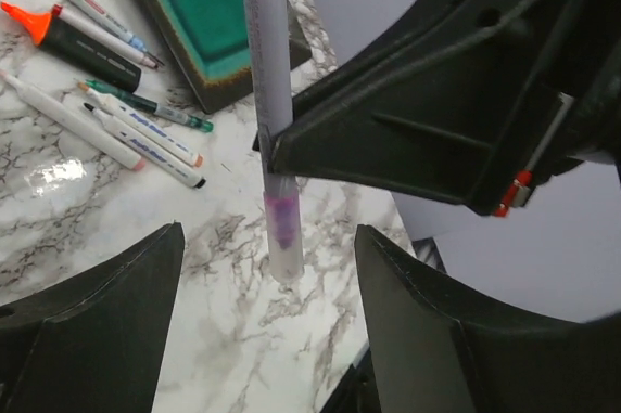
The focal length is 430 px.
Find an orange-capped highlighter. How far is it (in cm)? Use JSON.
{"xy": [59, 37], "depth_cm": 28.8}
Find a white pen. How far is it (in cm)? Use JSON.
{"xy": [29, 93], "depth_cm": 27.1}
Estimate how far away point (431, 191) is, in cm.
15.9
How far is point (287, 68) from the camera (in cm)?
12.2
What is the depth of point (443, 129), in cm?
15.1
